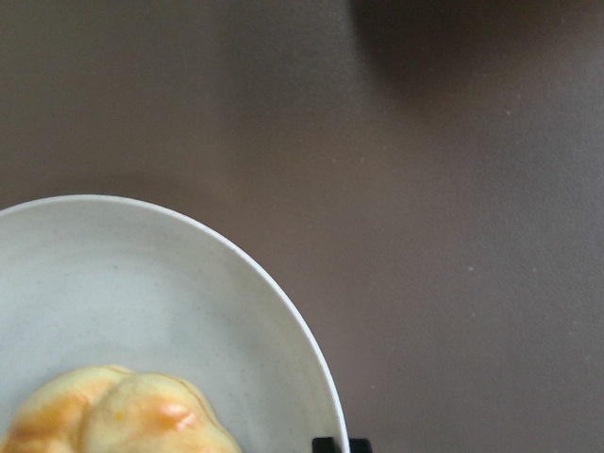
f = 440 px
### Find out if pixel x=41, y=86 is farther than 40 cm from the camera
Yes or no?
No.

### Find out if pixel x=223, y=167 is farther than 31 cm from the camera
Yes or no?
No.

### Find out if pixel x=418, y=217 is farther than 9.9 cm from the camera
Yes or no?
Yes.

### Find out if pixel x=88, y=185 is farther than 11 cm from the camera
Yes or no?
Yes.

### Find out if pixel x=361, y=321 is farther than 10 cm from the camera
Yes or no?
Yes.

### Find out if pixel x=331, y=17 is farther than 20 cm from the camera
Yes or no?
No.

